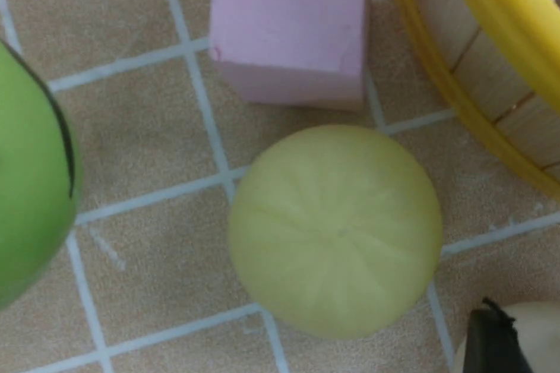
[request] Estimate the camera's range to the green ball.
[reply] about 11.0 centimetres
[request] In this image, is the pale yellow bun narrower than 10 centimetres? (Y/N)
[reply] Y
